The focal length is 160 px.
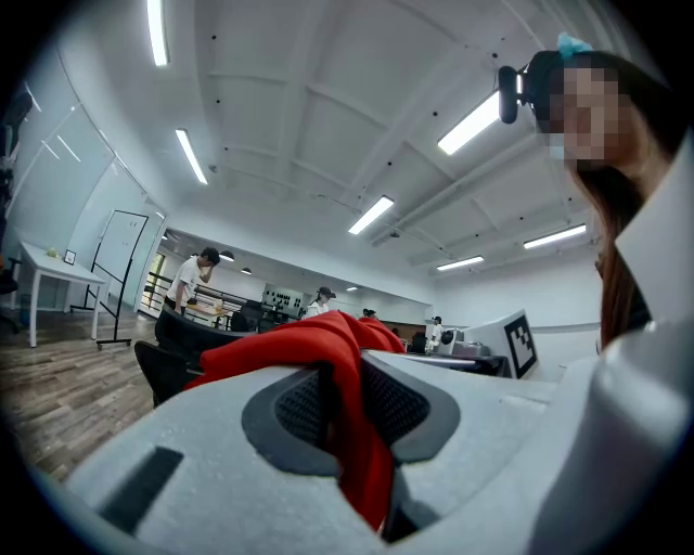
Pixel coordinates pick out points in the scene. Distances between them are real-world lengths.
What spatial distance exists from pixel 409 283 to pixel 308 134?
4831 millimetres

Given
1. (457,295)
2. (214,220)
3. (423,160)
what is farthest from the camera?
(457,295)

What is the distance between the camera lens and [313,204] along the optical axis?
154.14 inches

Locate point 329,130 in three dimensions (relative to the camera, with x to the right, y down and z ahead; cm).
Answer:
(-28.5, -227.2, 208.4)

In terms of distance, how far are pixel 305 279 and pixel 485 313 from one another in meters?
5.830

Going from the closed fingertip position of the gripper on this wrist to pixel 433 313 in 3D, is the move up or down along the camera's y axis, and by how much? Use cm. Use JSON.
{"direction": "down", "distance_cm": 135.8}

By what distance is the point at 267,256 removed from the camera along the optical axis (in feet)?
11.975

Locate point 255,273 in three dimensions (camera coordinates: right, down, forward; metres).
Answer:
(-3.601, -0.025, 5.935)

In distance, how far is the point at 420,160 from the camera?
2.224m

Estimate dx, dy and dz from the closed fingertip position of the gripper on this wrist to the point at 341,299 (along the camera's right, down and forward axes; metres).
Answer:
(-0.229, 0.857, 5.691)

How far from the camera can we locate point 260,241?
3640 mm

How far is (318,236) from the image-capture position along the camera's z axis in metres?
4.260

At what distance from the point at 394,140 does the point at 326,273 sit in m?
3.206

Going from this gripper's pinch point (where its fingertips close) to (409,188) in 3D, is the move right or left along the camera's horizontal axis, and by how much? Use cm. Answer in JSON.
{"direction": "right", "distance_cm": 117.8}

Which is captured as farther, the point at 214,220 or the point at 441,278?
the point at 441,278

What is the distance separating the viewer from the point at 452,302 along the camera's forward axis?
484.0cm

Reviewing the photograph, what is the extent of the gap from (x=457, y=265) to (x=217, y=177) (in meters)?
6.133

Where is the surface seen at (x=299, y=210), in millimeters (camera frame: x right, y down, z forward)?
(-1272, -1712, 4148)

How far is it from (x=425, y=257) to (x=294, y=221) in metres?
3.992

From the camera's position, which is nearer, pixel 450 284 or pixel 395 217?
pixel 395 217

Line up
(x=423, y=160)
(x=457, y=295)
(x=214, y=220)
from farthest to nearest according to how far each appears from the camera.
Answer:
(x=457, y=295) → (x=214, y=220) → (x=423, y=160)

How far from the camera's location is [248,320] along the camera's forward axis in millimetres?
2635

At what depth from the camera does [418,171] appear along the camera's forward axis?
243.1cm

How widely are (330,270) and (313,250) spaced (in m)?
0.660

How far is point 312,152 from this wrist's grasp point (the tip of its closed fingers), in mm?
3367

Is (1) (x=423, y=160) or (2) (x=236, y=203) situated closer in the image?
(1) (x=423, y=160)

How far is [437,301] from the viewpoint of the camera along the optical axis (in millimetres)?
5346
